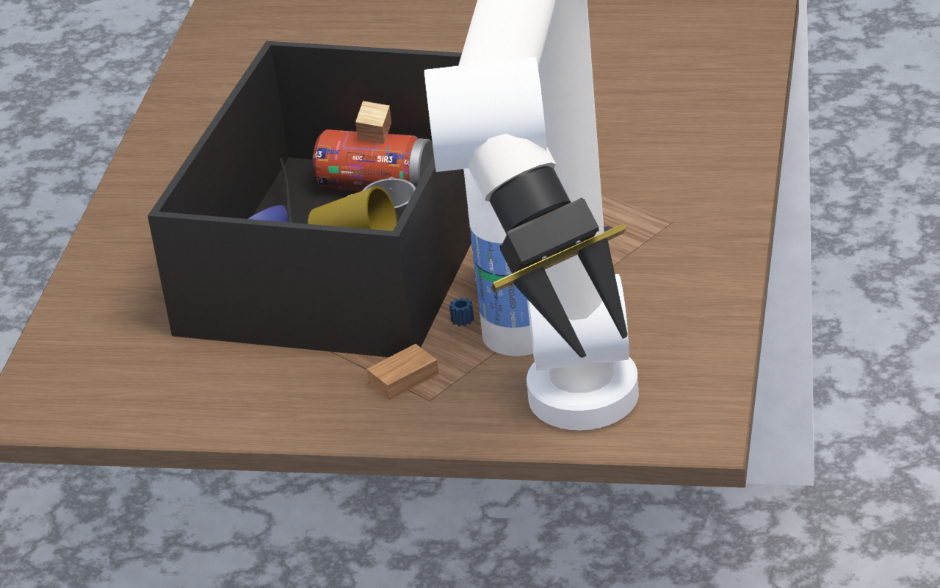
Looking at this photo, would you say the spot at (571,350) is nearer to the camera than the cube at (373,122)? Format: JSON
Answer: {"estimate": true}
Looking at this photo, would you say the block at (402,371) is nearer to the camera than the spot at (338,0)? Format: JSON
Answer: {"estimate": true}
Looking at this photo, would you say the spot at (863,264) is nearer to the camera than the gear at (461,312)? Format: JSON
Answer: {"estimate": false}
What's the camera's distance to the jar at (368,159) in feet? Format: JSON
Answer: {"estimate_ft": 10.0}
